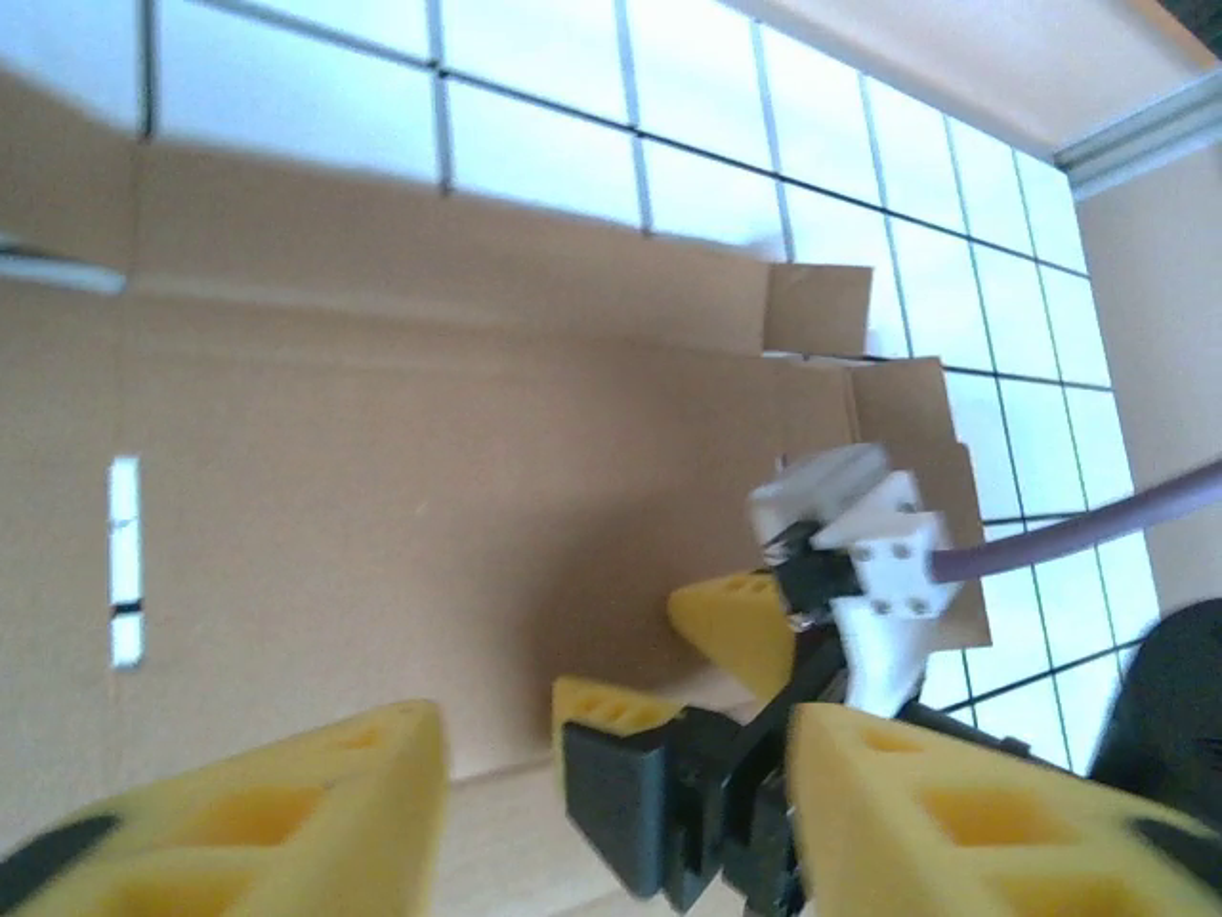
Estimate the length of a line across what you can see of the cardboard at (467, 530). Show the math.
Actual span ≈ 21.5 cm
Endpoints: (419, 187), (502, 769)
Span in pixels = √((502 - 419)² + (769 - 187)²) = 588 px
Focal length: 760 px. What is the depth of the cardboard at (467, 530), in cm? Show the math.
Distance = focal length · actual span / span in pixels = 760 · 21.5 / 588 = 27.8 cm
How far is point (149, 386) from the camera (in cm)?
22.1
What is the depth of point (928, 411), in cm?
39.7
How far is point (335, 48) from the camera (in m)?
0.275
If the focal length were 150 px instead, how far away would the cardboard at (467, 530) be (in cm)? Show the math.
Distance = focal length · actual span / span in pixels = 150 · 21.5 / 588 = 5.5 cm
